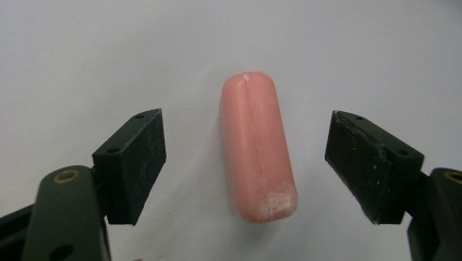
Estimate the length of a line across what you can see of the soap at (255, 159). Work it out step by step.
Physical size ≈ 7.7 cm
Opposite edges: (238, 74), (268, 221)
Apparent size = √((268 - 238)² + (221 - 74)²) = 150 px
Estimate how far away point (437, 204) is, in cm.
6.0
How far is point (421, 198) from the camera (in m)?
0.069
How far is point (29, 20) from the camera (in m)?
0.185
